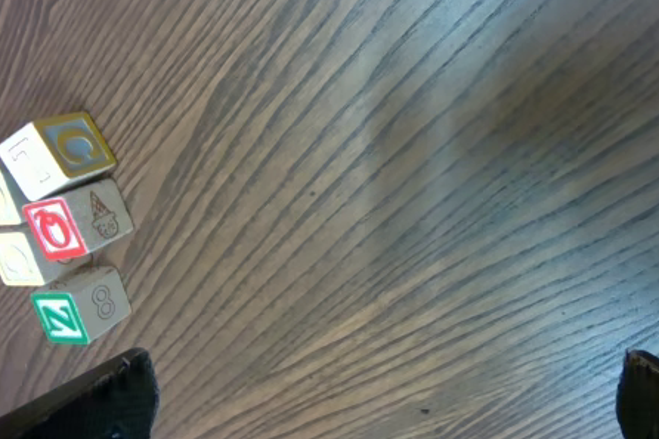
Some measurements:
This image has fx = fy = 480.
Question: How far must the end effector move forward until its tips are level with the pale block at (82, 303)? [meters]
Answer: 0.131 meters.

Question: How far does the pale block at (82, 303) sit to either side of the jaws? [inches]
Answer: Left 6.3 inches.

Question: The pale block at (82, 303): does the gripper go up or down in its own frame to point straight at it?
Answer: Down.

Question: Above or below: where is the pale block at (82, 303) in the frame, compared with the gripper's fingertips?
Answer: Above.

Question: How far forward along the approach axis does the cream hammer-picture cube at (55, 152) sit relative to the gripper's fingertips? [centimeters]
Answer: 12.9 centimeters.

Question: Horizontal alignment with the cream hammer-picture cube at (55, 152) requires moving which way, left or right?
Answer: Left.

